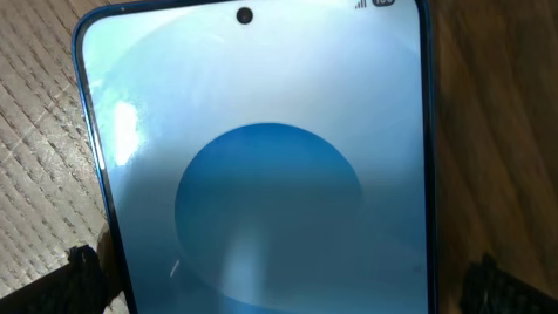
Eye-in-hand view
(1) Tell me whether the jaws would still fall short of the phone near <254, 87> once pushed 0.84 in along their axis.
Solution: No
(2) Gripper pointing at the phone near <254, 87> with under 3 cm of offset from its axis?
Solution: No
